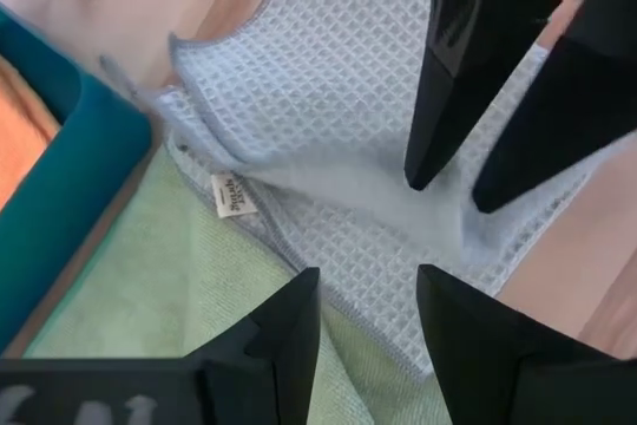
| left or right from the fingertips to the orange towel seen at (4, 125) | left |
| approach-axis distance from the gripper tips to the orange towel (cm) | 14.8 |
| jaw tips to the small white tag forward along the approach axis (cm) | 10.6 |
